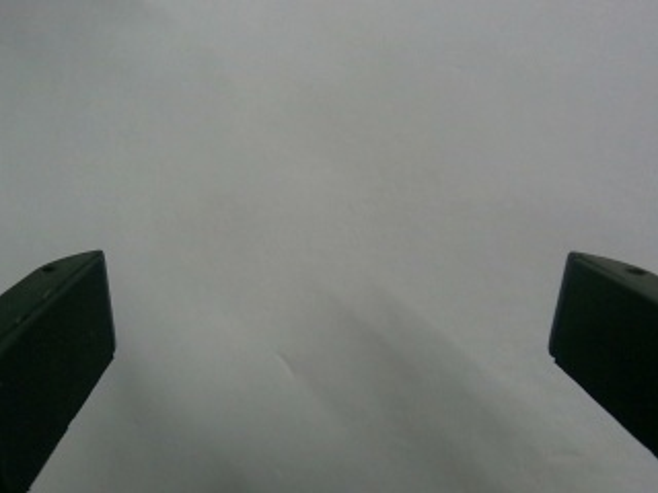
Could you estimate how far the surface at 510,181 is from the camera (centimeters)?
16.1 centimeters.
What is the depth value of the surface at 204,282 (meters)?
0.148 meters.
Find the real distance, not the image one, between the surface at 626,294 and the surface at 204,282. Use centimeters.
11.5 centimeters.
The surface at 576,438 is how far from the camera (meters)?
0.134 meters.
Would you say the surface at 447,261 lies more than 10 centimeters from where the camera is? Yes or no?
Yes.
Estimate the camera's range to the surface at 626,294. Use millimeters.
78 millimeters.
